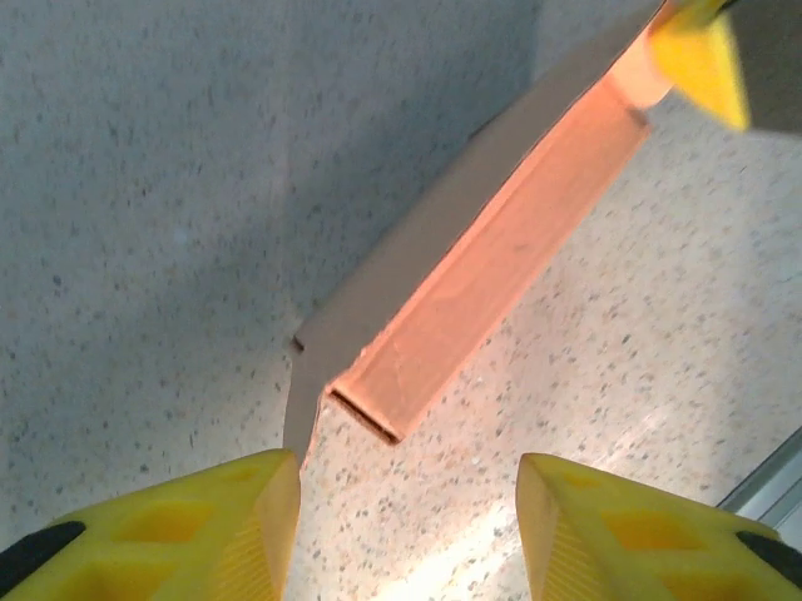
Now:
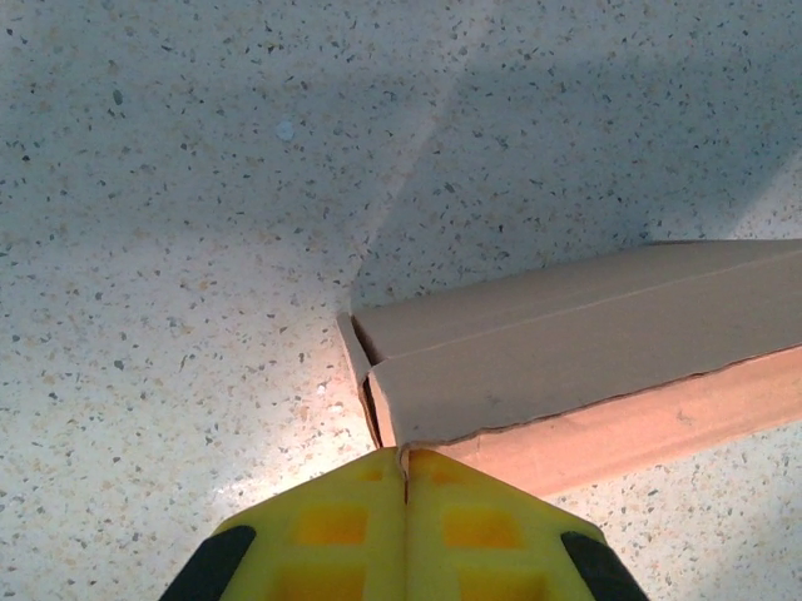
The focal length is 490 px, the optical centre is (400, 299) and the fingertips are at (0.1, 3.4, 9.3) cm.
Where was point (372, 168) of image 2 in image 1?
[254, 226]
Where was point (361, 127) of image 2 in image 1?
[232, 204]
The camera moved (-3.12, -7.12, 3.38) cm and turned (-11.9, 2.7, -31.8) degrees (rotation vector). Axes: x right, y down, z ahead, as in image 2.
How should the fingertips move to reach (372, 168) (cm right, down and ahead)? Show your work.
Same point in image 1: (254, 226)
Lens distortion: small
Corrected for the turn = (254, 226) rotated by (11.9, -2.7, 31.8) degrees = (313, 40)
Shift in y = 40 - 168 = -128 px
Pixels from centre = 40 - 299 = -259 px
Depth = (focal length × move down - pixels from centre × move ahead) / shift = (490 × (-7.12) - (-259) × 3.38) / (-128) = (-3488.8 - (-875.42)) / (-128) = -2613.38 / (-128) = 20.4 cm
Right of the camera = (x - centre x) × depth / focal length = (372 - 400) × 20.4 / 490 = -1.2 cm
Down from the camera = (y - centre y) × depth / focal length = (168 - 299) × 20.4 / 490 = -5.5 cm
Offset = (right, down, depth) - fingertips = (-1.2, -5.5, 20.4) - (0.1, 3.4, 9.3) = (-1.3, -8.9, 11.1) cm
Would the fingertips close on that exact spot? no
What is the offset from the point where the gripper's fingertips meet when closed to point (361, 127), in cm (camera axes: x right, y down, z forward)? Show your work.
Same point in image 1: (232, 204)
Lens distortion: small
Corrected for the turn = (232, 204) rotated by (11.9, -2.7, 31.8) degrees = (304, 4)
Shift in y = 4 - 127 = -123 px
Pixels from centre = 4 - 299 = -295 px
Depth = (focal length × move down - pixels from centre × move ahead) / shift = (490 × (-7.12) - (-295) × 3.38) / (-123) = (-3488.8 - (-997.1)) / (-123) = -2491.7 / (-123) = 20.3 cm
Right of the camera = (x - centre x) × depth / focal length = (361 - 400) × 20.3 / 490 = -1.6 cm
Down from the camera = (y - centre y) × depth / focal length = (127 - 299) × 20.3 / 490 = -7.1 cm
Offset = (right, down, depth) - fingertips = (-1.6, -7.1, 20.3) - (0.1, 3.4, 9.3) = (-1.7, -10.5, 11.0) cm
Would the fingertips close on that exact spot? no
